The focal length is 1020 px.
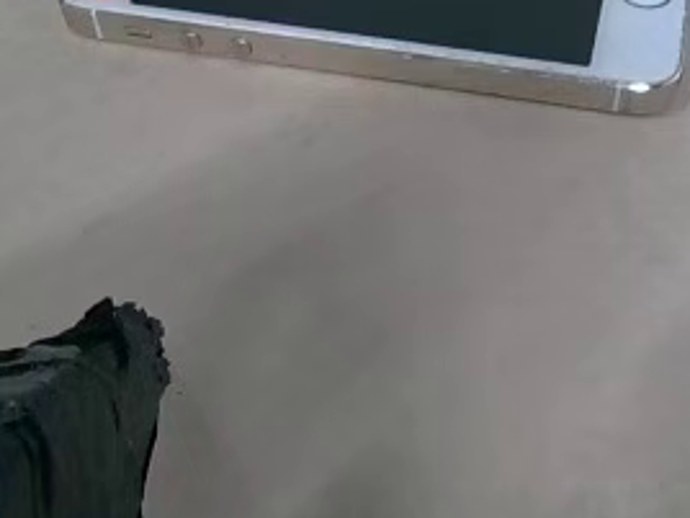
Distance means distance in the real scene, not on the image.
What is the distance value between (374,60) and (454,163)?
0.027 meters

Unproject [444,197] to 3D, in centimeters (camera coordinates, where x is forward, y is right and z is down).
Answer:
(16.4, 1.6, -1.0)

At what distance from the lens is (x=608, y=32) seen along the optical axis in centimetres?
18.2

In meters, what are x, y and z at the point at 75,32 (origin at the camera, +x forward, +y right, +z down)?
(0.195, -0.051, -0.043)

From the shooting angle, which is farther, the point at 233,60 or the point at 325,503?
the point at 233,60

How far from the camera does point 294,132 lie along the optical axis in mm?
176

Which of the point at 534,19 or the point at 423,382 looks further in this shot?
the point at 534,19

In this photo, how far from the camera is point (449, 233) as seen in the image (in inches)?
6.21

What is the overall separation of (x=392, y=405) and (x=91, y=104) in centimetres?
8.3

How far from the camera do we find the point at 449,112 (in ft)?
0.585

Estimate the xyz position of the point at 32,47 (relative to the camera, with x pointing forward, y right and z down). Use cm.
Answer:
(19.3, -5.8, -3.9)

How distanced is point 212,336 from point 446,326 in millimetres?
33

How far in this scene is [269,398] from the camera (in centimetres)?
13.7

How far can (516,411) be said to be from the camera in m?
0.135

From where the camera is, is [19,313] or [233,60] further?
[233,60]

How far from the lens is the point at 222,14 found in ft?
0.619

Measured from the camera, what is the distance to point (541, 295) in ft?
0.487

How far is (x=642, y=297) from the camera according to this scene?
0.147 meters

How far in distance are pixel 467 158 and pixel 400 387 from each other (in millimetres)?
49

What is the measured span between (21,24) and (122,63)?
2.4 centimetres

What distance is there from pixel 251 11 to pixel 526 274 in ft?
0.247
